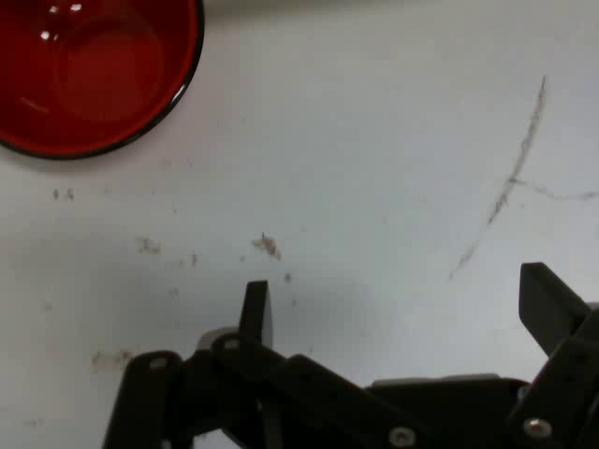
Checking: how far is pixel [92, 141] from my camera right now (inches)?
I'd say 13.2in.
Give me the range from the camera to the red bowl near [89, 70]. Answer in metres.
Its depth is about 0.356m.
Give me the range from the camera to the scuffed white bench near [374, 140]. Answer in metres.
The depth is 0.348m.
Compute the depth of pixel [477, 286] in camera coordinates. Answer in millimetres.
Its depth is about 333mm.
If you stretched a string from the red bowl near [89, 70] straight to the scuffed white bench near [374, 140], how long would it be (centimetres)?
roughly 18.3cm
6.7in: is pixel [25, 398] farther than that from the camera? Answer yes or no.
Yes
